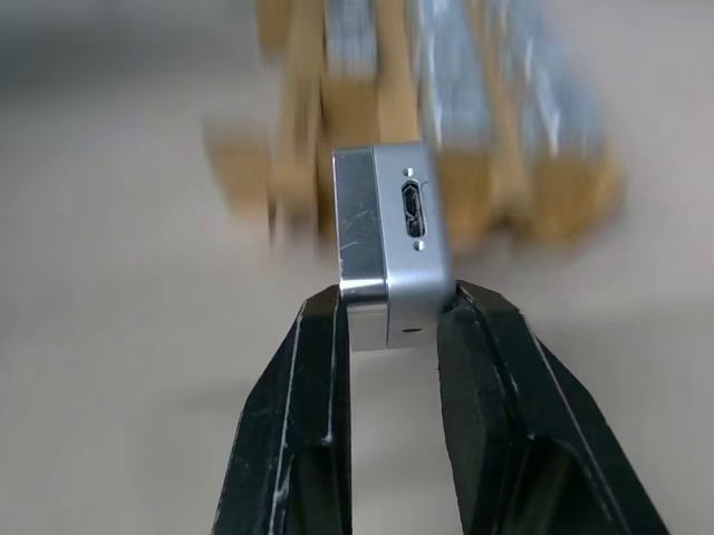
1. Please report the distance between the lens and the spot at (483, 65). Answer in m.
0.196 m
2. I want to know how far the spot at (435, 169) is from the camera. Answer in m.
0.097 m
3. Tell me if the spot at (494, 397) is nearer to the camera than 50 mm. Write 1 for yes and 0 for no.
0
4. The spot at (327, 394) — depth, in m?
0.062 m
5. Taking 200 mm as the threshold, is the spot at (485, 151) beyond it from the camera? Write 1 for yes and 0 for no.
0
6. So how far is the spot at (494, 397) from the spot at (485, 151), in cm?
13.1 cm
